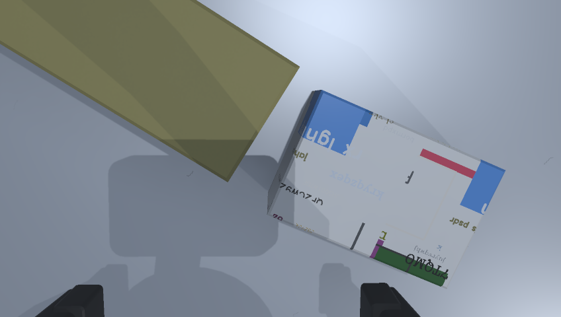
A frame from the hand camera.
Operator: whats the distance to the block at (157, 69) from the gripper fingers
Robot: Approximately 74mm.
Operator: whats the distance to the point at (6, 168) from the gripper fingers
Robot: Approximately 115mm.
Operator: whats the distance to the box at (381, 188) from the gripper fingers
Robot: Approximately 60mm.
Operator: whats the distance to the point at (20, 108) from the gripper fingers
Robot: Approximately 119mm.
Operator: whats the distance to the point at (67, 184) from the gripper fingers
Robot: Approximately 94mm.
